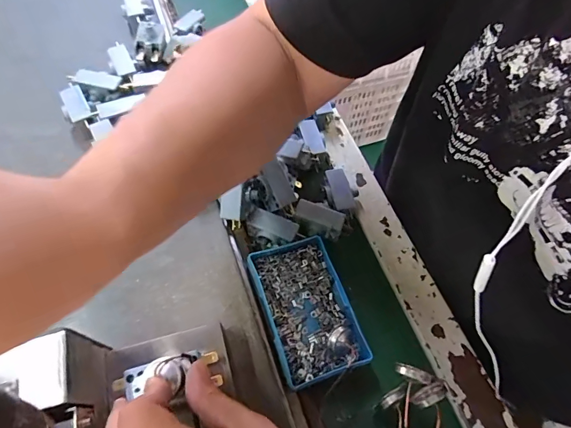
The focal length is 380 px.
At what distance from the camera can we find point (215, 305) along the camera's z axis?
30.7cm

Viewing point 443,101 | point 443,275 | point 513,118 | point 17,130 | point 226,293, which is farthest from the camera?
point 17,130

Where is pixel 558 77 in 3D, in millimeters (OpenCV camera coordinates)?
(141, -71, 198)

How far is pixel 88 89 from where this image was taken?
38.2cm

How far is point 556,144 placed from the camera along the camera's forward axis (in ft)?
0.710

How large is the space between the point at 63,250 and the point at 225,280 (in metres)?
0.224

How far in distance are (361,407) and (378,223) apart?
168 millimetres

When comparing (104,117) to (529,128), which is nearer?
(529,128)

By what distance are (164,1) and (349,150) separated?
1.120 ft

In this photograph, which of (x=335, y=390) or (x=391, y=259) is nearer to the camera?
(x=335, y=390)

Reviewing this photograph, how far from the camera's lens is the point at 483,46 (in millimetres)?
230

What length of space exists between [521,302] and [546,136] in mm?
124

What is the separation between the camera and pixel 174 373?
24.3 centimetres

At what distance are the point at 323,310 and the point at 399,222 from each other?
11.9 cm

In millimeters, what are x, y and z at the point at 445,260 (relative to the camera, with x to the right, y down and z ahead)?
(146, 42, 348)

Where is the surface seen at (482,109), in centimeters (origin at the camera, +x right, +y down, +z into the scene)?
(12.4, -6.6, 24.1)

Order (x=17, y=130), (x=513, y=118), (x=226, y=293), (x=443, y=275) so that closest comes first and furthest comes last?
(x=513, y=118) < (x=226, y=293) < (x=443, y=275) < (x=17, y=130)

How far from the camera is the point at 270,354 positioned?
11.76 inches

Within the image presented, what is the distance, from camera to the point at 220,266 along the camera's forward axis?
1.065 feet

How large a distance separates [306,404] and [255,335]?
7.2cm

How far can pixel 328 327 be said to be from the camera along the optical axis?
0.326m

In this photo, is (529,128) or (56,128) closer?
(529,128)

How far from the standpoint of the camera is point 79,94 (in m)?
0.375
